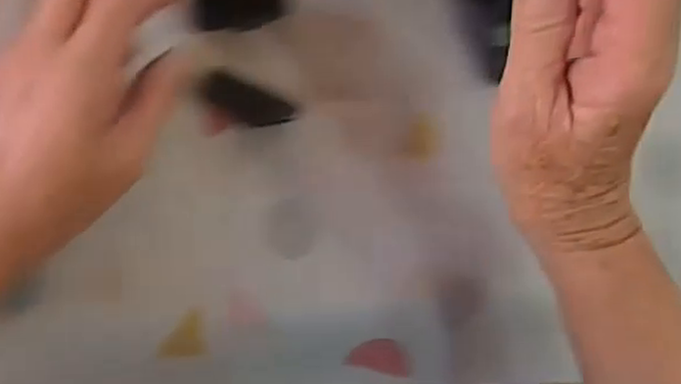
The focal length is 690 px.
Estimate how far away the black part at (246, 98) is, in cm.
35.3
